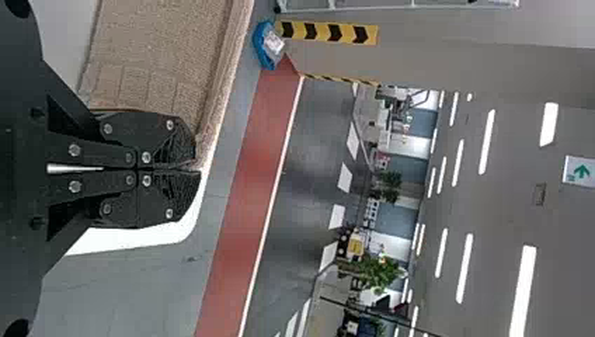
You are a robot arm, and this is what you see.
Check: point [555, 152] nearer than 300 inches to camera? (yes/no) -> yes
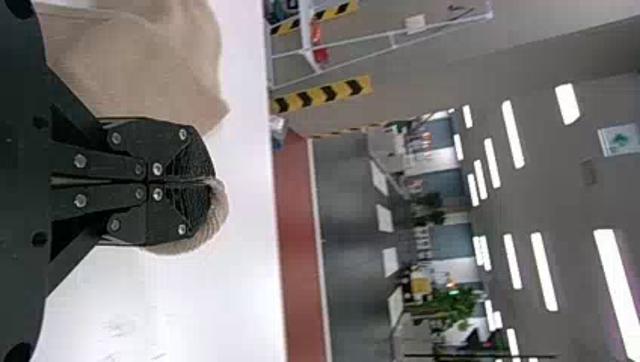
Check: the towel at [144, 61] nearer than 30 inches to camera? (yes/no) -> yes
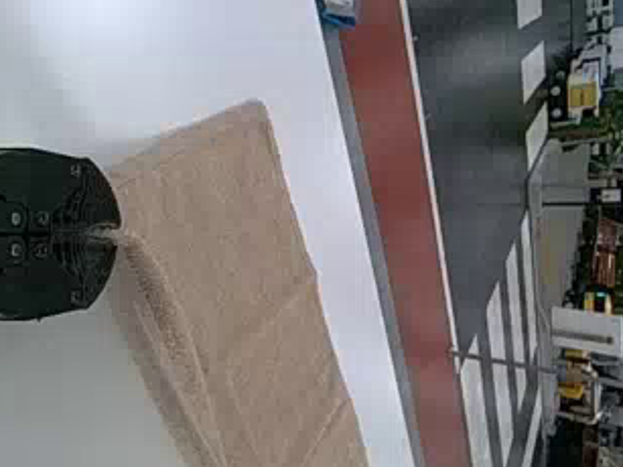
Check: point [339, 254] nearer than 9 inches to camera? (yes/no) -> no
